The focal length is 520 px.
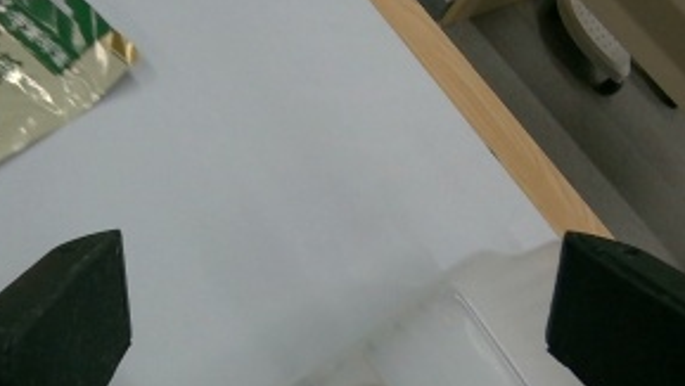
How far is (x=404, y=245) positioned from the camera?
0.369 meters

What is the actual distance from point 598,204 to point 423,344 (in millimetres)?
1353

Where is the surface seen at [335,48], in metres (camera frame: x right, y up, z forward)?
(-0.007, 0.121, 0.441)

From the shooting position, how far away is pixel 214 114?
354 millimetres

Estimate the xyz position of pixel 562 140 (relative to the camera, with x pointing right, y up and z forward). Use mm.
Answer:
(644, 151, 1592)

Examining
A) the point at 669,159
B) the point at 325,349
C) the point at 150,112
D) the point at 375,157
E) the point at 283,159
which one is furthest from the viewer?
the point at 669,159

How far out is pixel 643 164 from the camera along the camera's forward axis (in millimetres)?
1706

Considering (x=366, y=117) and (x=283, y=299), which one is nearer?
(x=283, y=299)

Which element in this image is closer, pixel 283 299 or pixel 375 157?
pixel 283 299

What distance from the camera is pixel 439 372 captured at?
330 millimetres

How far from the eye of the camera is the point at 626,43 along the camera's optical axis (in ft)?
4.369

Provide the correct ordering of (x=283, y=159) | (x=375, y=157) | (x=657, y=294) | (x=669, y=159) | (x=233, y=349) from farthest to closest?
(x=669, y=159)
(x=375, y=157)
(x=283, y=159)
(x=233, y=349)
(x=657, y=294)

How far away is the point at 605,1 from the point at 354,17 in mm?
1102

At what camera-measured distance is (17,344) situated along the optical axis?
5.8cm

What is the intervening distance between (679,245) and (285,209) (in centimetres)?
160.5

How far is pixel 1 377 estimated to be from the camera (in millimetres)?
56

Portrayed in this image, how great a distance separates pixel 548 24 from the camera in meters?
1.894

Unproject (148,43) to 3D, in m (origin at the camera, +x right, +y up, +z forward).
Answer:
(-0.139, 0.106, 0.360)

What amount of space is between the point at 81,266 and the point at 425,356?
288 millimetres

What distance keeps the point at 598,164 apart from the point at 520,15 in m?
0.595

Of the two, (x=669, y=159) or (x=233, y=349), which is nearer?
(x=233, y=349)

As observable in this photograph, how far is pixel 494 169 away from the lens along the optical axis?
45.0 centimetres

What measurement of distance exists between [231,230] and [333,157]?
0.102 metres
